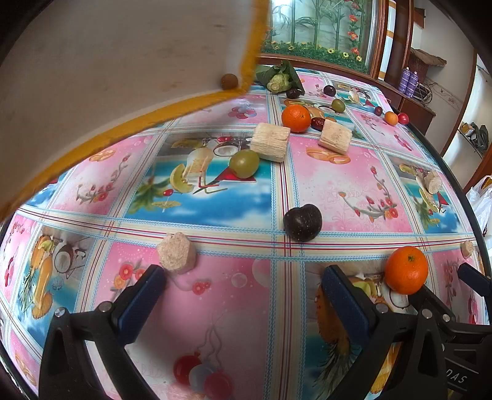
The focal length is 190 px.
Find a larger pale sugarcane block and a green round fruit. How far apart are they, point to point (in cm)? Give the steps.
Larger pale sugarcane block: at (270, 139), depth ~ 14.8 cm
Green round fruit: at (245, 163), depth ~ 14.9 cm
Gap across the image ~ 3.0 cm
Depth gap = 14.9 - 14.8 = 0.1 cm
Straight-line distance = sqrt(gap across the image**2 + depth gap**2) = sqrt(3.0**2 + 0.1**2) = 3.0 cm
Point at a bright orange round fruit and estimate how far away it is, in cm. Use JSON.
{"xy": [296, 117], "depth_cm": 18.8}
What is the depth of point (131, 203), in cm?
14.8
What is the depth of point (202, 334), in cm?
9.0
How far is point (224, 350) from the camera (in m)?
0.085
